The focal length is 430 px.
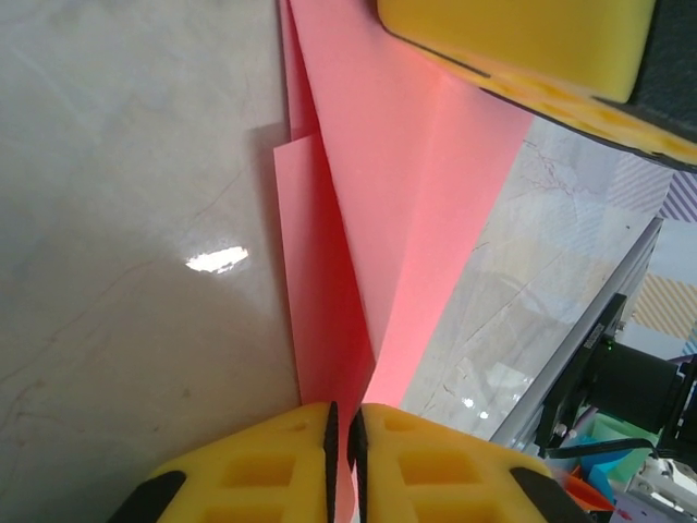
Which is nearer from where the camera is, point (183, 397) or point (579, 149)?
point (183, 397)

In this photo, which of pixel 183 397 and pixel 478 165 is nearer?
pixel 183 397

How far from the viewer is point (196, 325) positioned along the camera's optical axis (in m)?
0.07

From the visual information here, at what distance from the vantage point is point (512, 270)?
17.0 cm

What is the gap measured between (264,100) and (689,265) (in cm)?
70.9

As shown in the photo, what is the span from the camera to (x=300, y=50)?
0.06m

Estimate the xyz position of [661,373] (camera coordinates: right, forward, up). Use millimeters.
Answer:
(261, 346, -90)

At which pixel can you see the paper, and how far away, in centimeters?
[370, 218], 9.0 centimeters

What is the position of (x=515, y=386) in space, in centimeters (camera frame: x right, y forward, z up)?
(9.6, 23.6, -6.8)

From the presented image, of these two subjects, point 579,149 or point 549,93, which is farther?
point 579,149

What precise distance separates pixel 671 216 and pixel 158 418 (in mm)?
695

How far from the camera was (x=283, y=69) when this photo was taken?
0.06 m

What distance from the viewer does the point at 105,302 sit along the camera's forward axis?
2.12 inches

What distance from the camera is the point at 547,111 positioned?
86mm

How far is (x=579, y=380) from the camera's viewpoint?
356 millimetres

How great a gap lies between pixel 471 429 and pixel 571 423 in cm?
21.0

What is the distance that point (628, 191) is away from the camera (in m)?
0.31

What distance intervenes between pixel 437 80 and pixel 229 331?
6.8 cm
